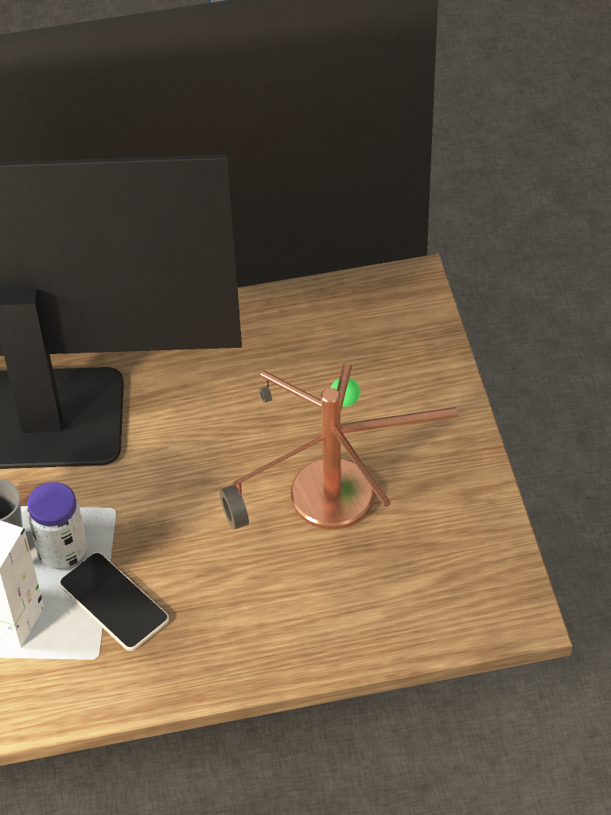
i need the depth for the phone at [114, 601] 2.41 metres
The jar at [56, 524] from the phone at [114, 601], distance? 0.13 metres
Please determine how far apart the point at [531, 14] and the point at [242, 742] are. 2.01 metres
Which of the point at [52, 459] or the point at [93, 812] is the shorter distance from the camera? the point at [52, 459]
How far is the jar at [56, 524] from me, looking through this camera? 2.38 metres
